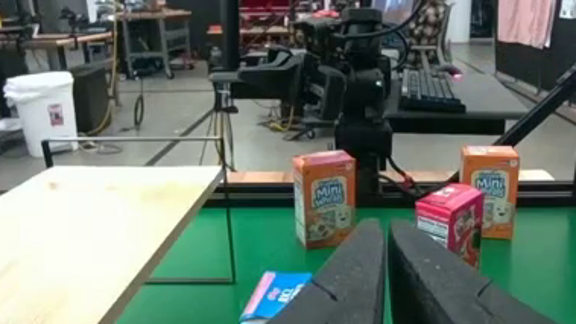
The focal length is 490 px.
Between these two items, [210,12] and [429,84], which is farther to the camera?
[210,12]

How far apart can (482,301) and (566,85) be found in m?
0.755

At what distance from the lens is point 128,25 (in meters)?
5.034

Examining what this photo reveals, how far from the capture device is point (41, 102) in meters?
3.834

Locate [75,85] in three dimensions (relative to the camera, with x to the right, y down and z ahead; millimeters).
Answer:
(-1681, -609, 4103)

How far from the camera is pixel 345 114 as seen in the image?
2.422 feet

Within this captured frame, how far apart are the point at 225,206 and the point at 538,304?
440mm

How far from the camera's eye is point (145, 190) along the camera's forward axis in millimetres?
493

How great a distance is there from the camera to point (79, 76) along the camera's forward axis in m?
4.134

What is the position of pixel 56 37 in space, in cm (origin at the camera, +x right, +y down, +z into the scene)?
(-209.9, -114.6, 471.8)

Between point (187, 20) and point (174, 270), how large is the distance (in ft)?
16.071

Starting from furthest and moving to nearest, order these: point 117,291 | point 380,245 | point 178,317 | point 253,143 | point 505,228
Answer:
point 253,143, point 505,228, point 178,317, point 117,291, point 380,245

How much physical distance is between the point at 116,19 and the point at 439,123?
4479mm

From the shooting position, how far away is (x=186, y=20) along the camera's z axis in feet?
17.008

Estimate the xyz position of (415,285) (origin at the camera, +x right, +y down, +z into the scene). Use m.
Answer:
(0.021, 0.020, 0.078)

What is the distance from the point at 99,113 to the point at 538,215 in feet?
13.887

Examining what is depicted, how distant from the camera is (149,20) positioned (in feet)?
16.708

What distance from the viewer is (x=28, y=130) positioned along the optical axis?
3.838 meters

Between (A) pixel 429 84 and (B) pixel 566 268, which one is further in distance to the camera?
(A) pixel 429 84

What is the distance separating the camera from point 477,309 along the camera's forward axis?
0.064m

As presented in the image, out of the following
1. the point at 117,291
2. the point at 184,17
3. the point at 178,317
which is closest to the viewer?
the point at 117,291

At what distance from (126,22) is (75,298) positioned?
5.094 meters

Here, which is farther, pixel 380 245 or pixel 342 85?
pixel 342 85
